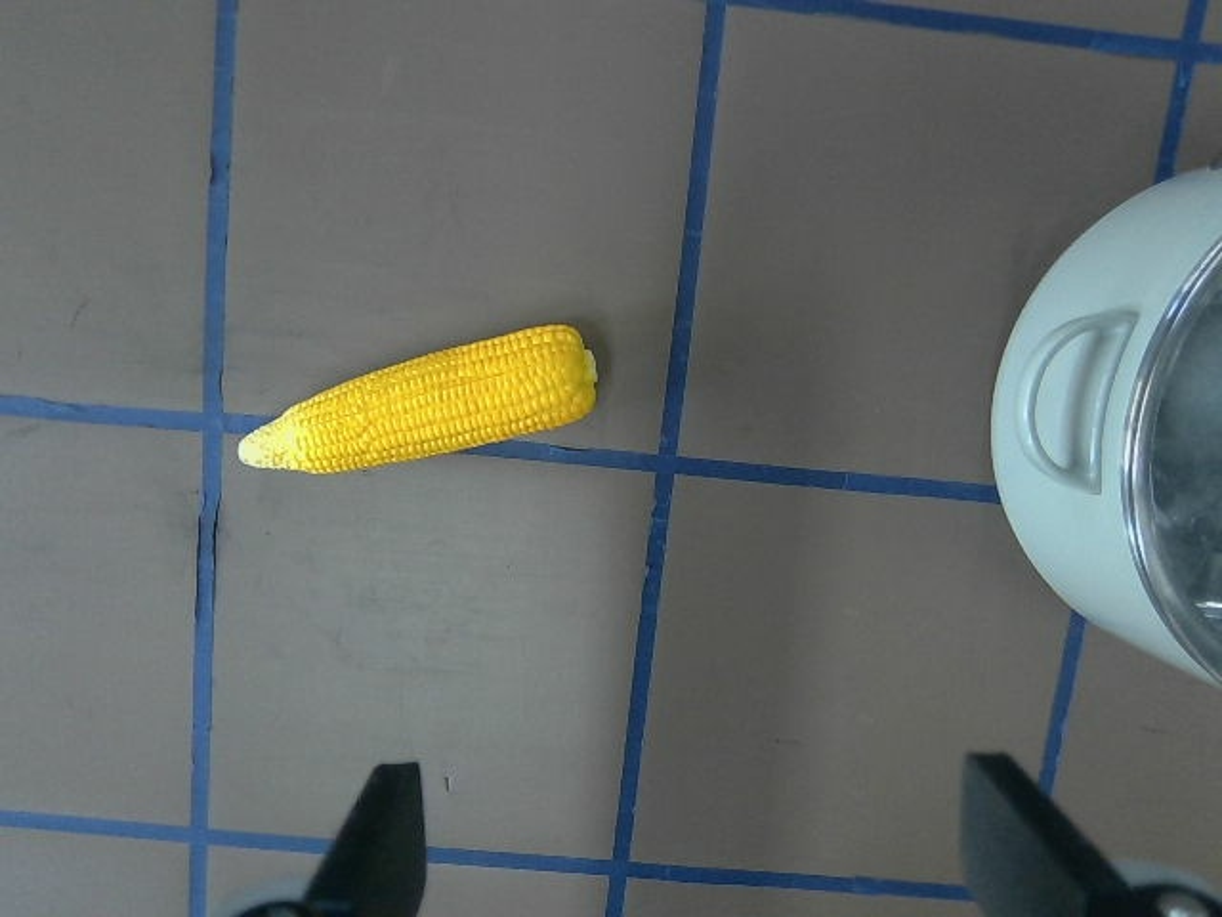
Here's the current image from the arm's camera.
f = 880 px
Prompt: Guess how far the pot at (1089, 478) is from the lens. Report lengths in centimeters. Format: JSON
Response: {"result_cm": 35.3}

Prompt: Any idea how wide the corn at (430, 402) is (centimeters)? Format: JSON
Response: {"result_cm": 4.7}

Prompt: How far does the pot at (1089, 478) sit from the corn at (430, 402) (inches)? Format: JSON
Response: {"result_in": 11.3}

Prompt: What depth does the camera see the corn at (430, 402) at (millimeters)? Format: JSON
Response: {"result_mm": 420}

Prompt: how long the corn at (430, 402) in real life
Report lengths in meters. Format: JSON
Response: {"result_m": 0.186}

